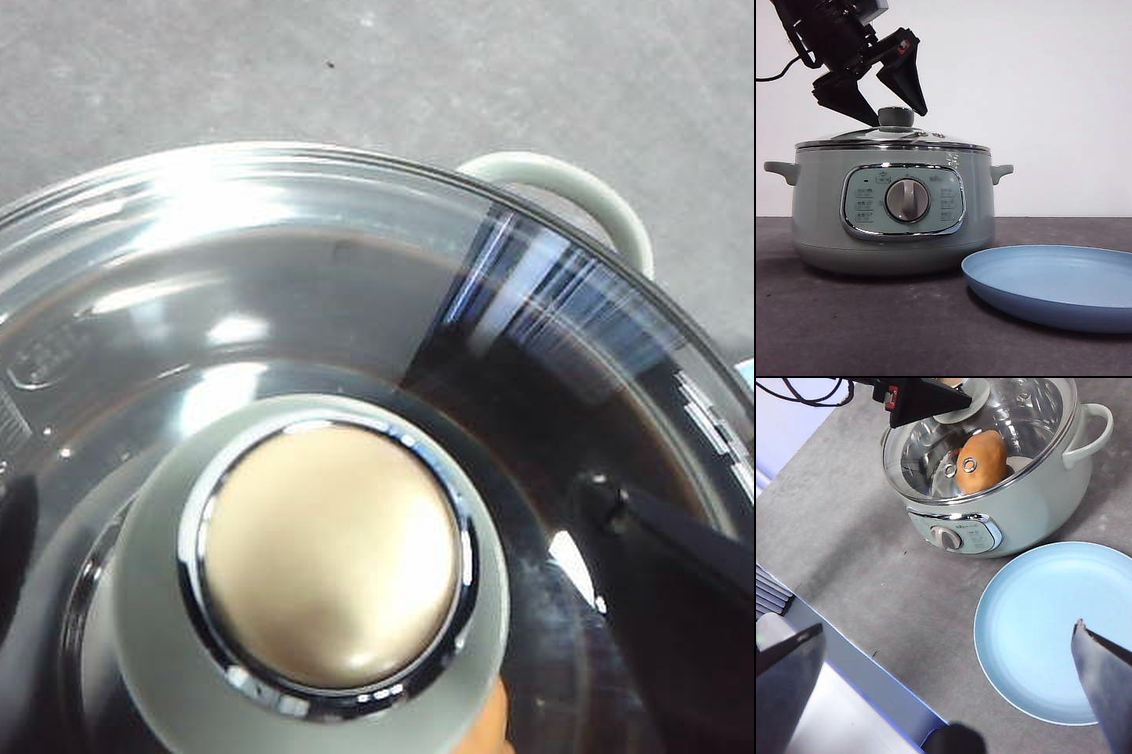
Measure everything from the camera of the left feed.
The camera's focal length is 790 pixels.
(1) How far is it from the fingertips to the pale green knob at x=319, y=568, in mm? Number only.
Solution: 15
